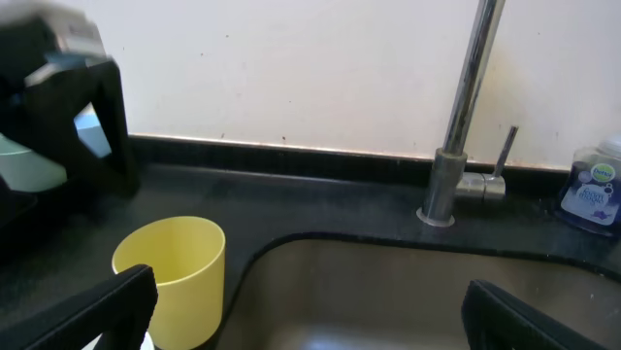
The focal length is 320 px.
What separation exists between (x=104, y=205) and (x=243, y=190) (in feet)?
0.59

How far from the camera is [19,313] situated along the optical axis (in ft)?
0.88

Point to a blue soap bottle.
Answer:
(592, 195)

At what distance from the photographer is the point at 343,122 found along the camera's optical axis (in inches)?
19.05

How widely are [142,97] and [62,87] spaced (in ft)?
1.26

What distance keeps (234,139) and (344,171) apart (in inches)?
7.25

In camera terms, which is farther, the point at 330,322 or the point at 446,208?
the point at 446,208

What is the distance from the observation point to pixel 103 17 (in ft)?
1.49

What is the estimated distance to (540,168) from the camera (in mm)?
472

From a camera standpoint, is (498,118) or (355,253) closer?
(355,253)

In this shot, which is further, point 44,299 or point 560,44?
point 560,44

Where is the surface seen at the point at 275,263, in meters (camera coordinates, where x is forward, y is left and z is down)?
(0.354, 0.038, 0.095)

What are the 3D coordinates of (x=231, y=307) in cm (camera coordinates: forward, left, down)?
(28.0, 6.9, 11.5)

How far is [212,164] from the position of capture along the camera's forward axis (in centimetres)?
51.2

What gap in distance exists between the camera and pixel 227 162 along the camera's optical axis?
0.51m

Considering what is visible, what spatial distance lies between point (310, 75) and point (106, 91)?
0.32m

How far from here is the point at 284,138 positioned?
1.649ft

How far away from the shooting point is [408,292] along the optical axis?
0.38 m
